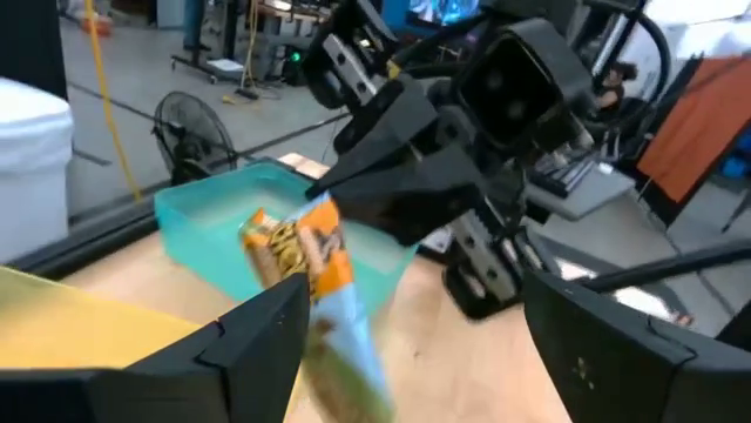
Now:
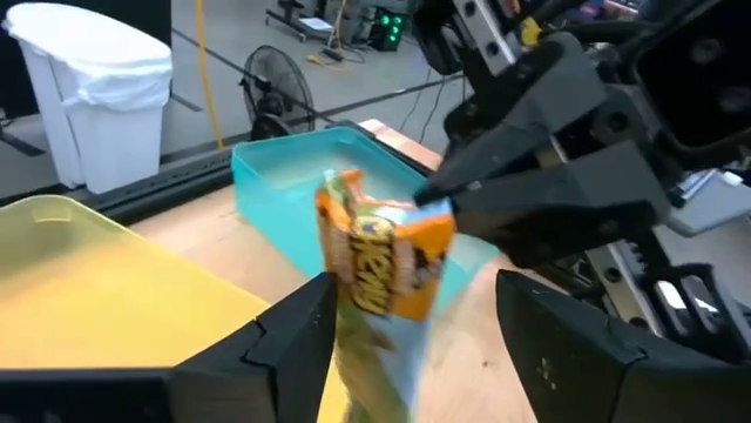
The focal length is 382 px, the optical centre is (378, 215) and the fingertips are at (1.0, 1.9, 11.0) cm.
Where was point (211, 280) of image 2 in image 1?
[153, 316]
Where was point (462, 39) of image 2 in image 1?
[341, 80]
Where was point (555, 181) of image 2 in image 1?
[406, 174]
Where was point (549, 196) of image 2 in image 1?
[402, 184]
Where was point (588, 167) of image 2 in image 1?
[430, 163]
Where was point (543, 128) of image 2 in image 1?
[396, 140]
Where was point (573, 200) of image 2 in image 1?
[420, 185]
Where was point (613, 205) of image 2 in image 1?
[451, 187]
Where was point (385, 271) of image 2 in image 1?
[300, 260]
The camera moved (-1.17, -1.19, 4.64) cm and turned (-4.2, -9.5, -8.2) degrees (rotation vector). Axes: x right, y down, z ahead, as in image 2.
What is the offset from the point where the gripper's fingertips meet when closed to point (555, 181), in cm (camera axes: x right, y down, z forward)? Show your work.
Match in image 1: (406, 174)
Lens distortion: small
Corrected for the turn = (406, 174) rotated by (4.2, 9.5, 8.2) degrees = (479, 153)
Disparity in x = 479 − 555 = -76 px
Pixels from centre = 479 − 378 = 101 px
Depth = (focal length × move right − pixels from centre × move ahead) / disparity = (382 × (-1.17) − 101 × 4.64) / (-76) = (-446.94 − 468.64) / (-76) = -915.58 / (-76) = 12.0 cm
Right of the camera = (x − centre x) × depth / focal length = (555 − 378) × 12.0 / 382 = 5.6 cm
Down from the camera = (y − centre y) × depth / focal length = (181 − 215) × 12.0 / 382 = -1.1 cm
Offset = (right, down, depth) − fingertips = (5.6, -1.1, 12.0) − (1.0, 1.9, 11.0) = (4.6, -3.0, 1.0) cm
Is that point where the fingertips would close? no
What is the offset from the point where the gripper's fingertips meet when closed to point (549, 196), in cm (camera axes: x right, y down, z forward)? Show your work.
Match in image 1: (402, 184)
Lens distortion: small
Corrected for the turn = (402, 184) rotated by (4.2, 9.5, 8.2) degrees = (474, 163)
Disparity in x = 474 − 549 = -75 px
Pixels from centre = 474 − 378 = 96 px
Depth = (focal length × move right − pixels from centre × move ahead) / disparity = (382 × (-1.17) − 96 × 4.64) / (-75) = (-446.94 − 445.44) / (-75) = -892.38 / (-75) = 11.9 cm
Right of the camera = (x − centre x) × depth / focal length = (549 − 378) × 11.9 / 382 = 5.3 cm
Down from the camera = (y − centre y) × depth / focal length = (196 − 215) × 11.9 / 382 = -0.6 cm
Offset = (right, down, depth) − fingertips = (5.3, -0.6, 11.9) − (1.0, 1.9, 11.0) = (4.3, -2.5, 0.9) cm
Is that point where the fingertips would close? no
